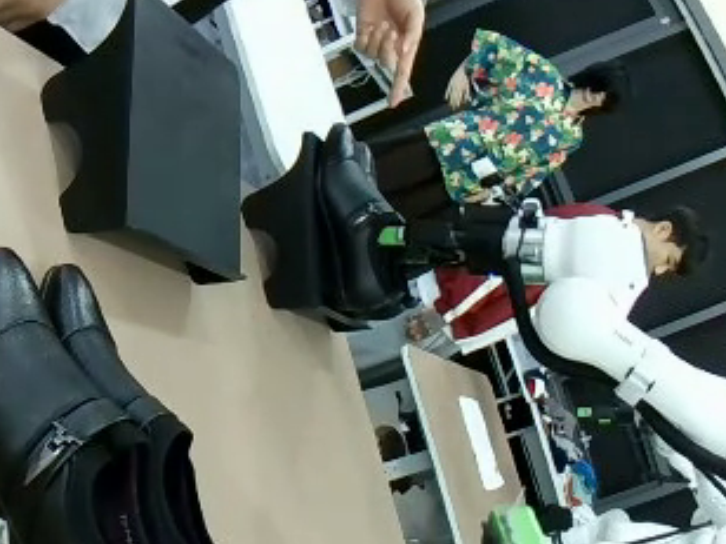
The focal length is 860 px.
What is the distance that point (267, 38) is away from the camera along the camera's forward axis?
5.438 feet

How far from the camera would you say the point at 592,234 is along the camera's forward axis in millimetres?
1035

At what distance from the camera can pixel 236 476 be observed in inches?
33.06

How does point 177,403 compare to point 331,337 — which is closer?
point 177,403

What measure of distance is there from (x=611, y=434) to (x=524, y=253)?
165.90 inches

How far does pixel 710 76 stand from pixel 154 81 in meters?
4.856

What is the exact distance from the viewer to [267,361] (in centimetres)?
101.9

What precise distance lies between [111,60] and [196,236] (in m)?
0.184

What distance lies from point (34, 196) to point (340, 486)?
60.1 centimetres

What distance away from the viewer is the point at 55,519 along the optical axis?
46.5cm

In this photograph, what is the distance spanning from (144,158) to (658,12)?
508.6 cm

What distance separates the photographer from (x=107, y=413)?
51.4cm

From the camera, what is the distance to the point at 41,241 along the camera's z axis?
2.182 ft

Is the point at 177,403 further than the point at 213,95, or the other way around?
the point at 213,95

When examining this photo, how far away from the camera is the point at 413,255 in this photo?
1127mm

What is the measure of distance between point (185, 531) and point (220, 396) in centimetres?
31.5

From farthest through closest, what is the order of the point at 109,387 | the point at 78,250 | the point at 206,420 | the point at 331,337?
1. the point at 331,337
2. the point at 206,420
3. the point at 78,250
4. the point at 109,387

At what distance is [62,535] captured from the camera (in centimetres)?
46.3

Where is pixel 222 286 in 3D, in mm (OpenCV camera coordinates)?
(-162, 16, 981)

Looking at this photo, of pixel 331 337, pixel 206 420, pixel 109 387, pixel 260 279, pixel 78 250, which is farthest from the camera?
pixel 331 337

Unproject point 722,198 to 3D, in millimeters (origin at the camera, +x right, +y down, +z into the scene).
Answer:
(2108, -430, 4697)

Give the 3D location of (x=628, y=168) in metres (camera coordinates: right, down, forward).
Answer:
(1.603, -0.622, 4.967)
